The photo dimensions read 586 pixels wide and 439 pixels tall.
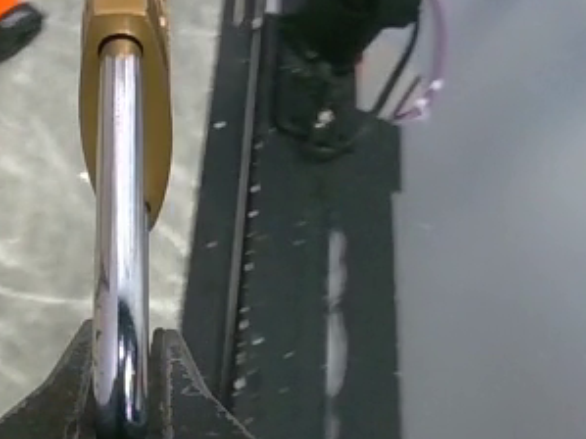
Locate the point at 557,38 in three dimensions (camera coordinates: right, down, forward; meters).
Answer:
(0.262, -0.181, 0.827)

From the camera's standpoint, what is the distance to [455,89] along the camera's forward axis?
27.52 inches

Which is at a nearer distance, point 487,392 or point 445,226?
point 487,392

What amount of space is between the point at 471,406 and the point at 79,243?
286mm

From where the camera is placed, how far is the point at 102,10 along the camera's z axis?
4.78 inches

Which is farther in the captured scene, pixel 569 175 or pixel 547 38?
pixel 547 38

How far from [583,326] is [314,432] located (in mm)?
275

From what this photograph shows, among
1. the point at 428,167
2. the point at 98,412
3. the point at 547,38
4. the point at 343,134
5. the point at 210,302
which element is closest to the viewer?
the point at 98,412

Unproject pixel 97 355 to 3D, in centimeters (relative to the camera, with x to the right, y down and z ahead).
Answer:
(-2.7, 1.9, 10.4)

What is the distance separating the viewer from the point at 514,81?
75.2 centimetres

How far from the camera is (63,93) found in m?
0.49

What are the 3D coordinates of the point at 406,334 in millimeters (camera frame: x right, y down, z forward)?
(76, 79, 538)

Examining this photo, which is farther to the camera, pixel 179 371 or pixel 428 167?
pixel 428 167

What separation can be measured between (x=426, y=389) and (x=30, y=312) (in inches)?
10.48

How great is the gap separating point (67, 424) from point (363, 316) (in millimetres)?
441

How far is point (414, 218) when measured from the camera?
23.42 inches

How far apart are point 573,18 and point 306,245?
493 mm

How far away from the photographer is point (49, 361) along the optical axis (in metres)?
0.40

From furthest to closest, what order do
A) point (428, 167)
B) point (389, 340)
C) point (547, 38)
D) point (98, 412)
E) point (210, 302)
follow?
1. point (547, 38)
2. point (428, 167)
3. point (389, 340)
4. point (210, 302)
5. point (98, 412)

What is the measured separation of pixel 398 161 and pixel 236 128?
137 mm

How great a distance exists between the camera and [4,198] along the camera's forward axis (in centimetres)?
43.4

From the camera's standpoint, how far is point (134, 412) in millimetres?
98

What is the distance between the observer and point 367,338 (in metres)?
0.52
